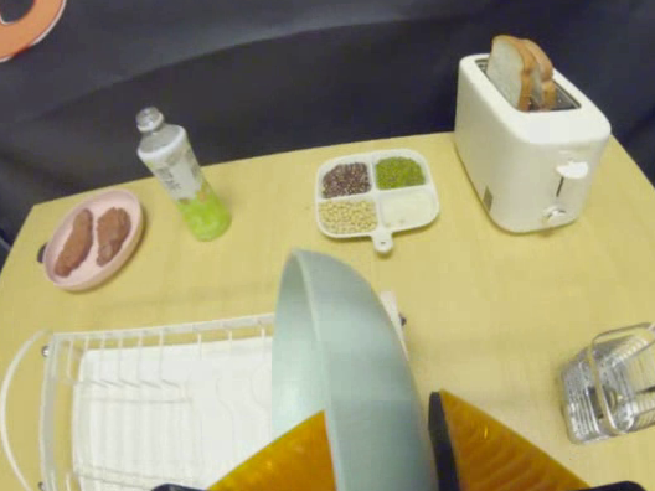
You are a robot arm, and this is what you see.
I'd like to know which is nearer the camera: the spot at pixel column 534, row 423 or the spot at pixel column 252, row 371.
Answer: The spot at pixel column 534, row 423
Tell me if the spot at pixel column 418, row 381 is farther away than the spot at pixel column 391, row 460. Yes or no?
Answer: Yes
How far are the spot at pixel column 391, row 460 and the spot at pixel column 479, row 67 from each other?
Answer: 0.537 meters
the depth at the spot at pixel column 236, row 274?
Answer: 0.507 meters
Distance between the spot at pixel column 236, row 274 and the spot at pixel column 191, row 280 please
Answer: 0.065 meters
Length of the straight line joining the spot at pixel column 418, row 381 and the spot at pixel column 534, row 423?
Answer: 0.126 meters
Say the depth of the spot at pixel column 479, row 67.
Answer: 0.460 meters
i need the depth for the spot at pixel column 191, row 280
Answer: 0.510 meters
